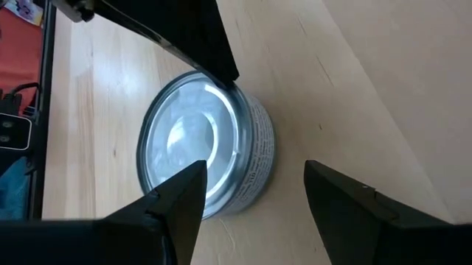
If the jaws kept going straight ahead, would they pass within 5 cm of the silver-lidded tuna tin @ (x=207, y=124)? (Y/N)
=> Y.
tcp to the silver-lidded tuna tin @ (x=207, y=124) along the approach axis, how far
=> Roughly 0.029 m ahead of the tips.
